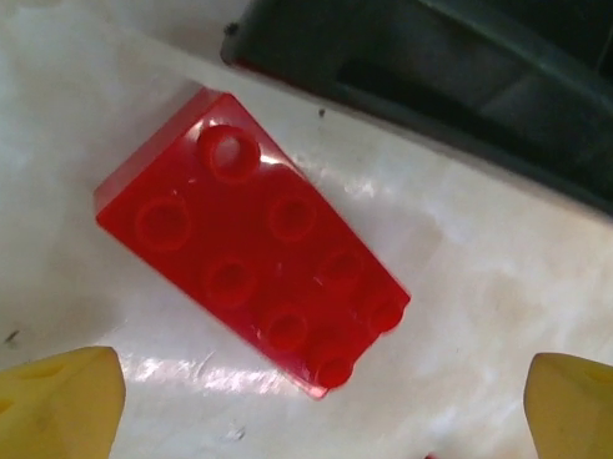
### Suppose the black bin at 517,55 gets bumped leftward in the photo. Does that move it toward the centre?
yes

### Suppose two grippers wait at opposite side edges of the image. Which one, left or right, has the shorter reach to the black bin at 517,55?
right

